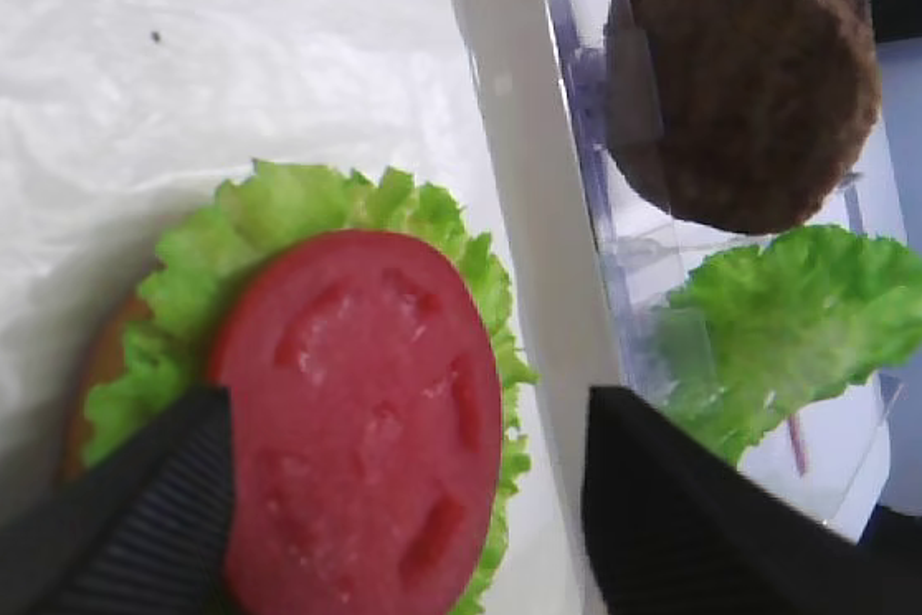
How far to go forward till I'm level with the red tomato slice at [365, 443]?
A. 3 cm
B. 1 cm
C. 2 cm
A. 3 cm
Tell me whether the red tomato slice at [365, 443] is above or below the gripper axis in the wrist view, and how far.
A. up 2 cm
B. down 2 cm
B. down 2 cm
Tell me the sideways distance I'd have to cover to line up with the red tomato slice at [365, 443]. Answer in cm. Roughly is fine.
Left 1 cm.
